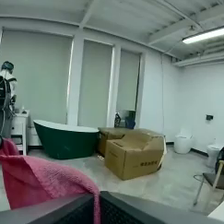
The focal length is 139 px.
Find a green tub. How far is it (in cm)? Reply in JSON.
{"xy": [65, 136], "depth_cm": 241.2}
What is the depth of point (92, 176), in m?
2.054
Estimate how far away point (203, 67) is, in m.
3.393
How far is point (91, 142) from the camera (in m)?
2.773
